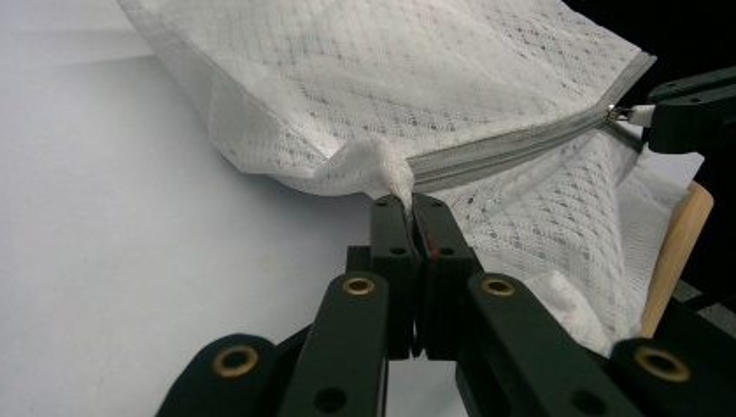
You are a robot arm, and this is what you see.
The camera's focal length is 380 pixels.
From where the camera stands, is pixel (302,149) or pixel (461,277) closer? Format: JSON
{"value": "pixel (461,277)"}
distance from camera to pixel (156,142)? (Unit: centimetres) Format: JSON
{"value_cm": 21.4}
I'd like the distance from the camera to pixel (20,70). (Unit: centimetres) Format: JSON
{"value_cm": 23.6}
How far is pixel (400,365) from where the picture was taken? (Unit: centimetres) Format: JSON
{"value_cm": 15.3}
